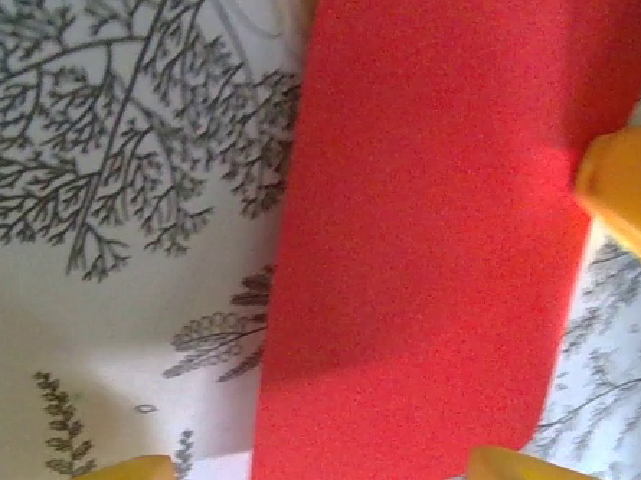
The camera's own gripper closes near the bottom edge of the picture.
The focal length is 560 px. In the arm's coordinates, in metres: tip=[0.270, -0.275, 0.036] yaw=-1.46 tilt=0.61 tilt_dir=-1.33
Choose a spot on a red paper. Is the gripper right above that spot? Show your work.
Red paper: pixel (473, 55)
Where the gripper would land: (263, 422)
Offset right in the picture ≈ 0.043 m
Offset up in the picture ≈ 0.065 m
Picture right, in the arm's axes = (cos(yaw), sin(yaw)) = (cos(-1.46), sin(-1.46)) = (0.111, -0.994)
Picture up, in the arm's axes = (-sin(yaw), cos(yaw)) = (0.994, 0.111)
Move = offset right · picture right + offset up · picture up = 0.043 · (0.111, -0.994) + 0.065 · (0.994, 0.111) = (0.069, -0.036) m
Goal = tip + move = (0.270, -0.275) + (0.069, -0.036) = (0.339, -0.311) m
Distance to move = √(0.069² + (-0.036)²) = 0.078 m
Lined up (within 0.02 m)? 0.078 ≥ 0.02, so no
